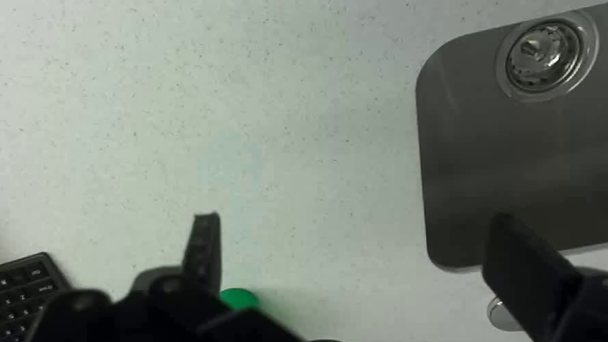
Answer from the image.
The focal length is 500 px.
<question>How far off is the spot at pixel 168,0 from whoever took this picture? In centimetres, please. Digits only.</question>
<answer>38.9</answer>
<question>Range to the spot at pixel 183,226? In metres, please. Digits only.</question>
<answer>0.502</answer>
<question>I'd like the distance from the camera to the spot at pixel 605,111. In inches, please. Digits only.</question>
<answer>19.4</answer>
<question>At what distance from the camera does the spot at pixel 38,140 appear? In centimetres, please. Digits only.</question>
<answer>43.9</answer>
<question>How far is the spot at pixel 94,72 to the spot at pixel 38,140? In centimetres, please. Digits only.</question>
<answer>9.0</answer>
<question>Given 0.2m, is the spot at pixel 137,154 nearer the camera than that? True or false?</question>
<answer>false</answer>
